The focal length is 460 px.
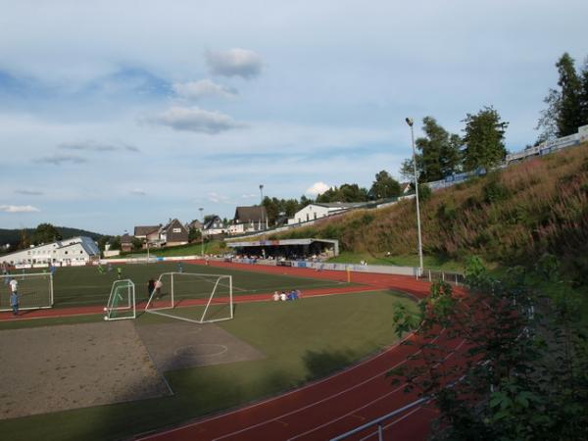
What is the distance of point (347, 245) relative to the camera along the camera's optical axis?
63906 millimetres

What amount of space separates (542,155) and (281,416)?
46.1 m

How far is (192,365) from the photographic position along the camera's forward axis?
16141 millimetres

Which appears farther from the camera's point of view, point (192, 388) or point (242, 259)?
point (242, 259)

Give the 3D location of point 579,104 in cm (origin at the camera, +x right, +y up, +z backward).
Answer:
(3783, 1538, -6109)

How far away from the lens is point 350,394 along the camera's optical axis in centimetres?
1288

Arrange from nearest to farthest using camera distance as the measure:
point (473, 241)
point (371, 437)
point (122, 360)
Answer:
point (371, 437) → point (122, 360) → point (473, 241)

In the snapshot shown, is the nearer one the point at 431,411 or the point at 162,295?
the point at 431,411

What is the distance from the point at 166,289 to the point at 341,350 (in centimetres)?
2579

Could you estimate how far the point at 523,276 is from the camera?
4945 millimetres

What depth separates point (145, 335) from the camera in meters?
21.0

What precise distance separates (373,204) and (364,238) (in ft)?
42.4

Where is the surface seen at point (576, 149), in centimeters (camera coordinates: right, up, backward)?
(2656, 667, -4334)

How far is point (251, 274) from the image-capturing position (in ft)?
180

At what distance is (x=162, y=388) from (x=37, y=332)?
11.6 m

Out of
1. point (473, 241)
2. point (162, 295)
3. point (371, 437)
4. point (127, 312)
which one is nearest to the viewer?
point (371, 437)

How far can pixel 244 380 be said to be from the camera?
14.4 m

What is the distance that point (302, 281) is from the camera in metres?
44.8

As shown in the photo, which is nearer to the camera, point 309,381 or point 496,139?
point 309,381

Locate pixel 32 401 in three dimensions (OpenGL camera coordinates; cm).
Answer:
(-719, -497, -1270)

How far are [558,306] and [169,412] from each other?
10.3 metres

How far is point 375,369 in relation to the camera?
49.6 ft

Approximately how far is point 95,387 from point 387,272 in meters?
35.8
